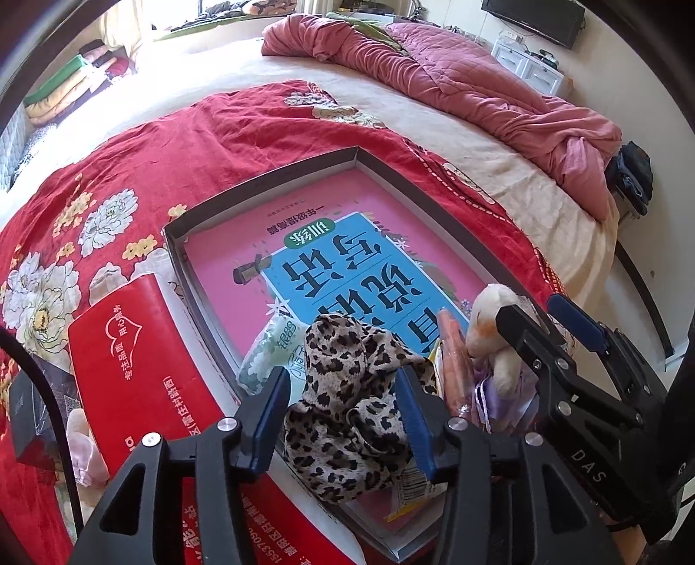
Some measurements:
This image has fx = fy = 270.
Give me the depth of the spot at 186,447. about 66 mm
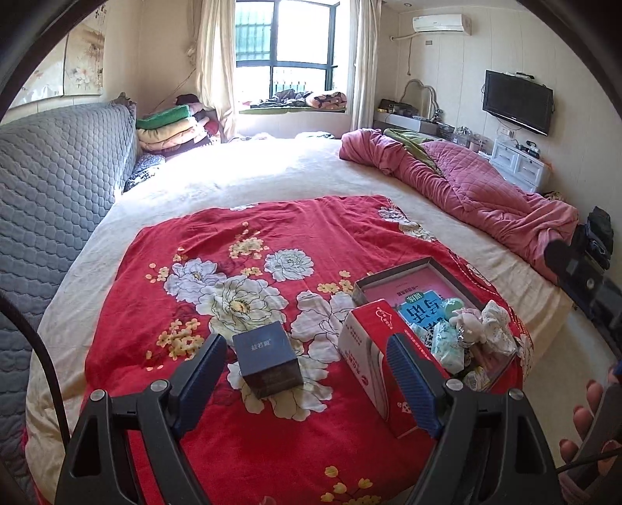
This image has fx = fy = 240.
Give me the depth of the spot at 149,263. about 483 mm
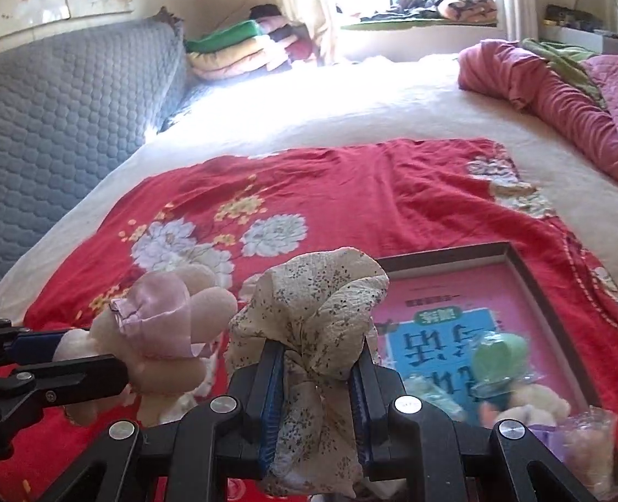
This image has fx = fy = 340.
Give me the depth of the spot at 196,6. about 2133 mm
